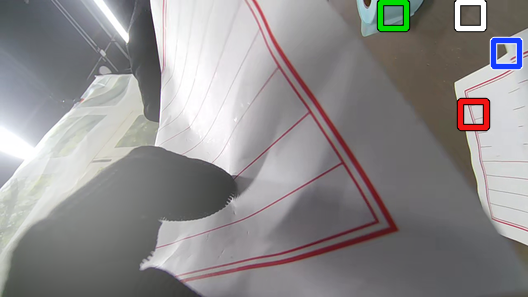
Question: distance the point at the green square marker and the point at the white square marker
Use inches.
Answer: approx 4.3 inches

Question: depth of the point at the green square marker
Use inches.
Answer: Maybe 12.5 inches.

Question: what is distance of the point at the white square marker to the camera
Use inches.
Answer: Its depth is about 8.9 inches.

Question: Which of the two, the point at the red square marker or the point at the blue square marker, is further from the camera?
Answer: The point at the red square marker lies farther out.

